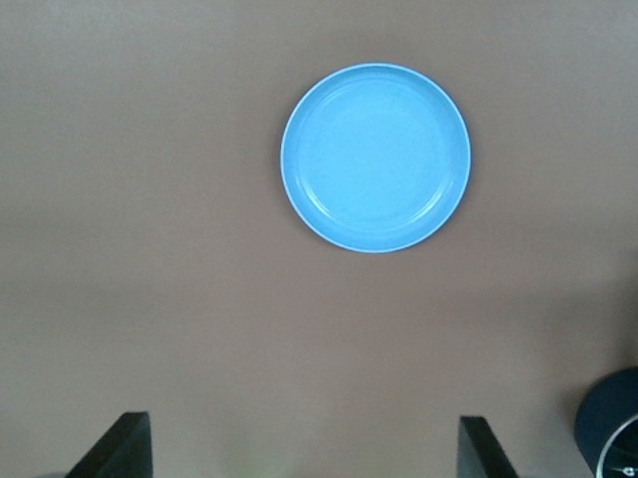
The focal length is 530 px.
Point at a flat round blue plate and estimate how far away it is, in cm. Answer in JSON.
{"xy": [377, 157], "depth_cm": 55.6}
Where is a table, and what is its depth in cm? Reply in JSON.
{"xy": [111, 290], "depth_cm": 61.8}
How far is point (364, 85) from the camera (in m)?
0.536
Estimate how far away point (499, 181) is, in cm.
56.7
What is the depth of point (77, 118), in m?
0.564
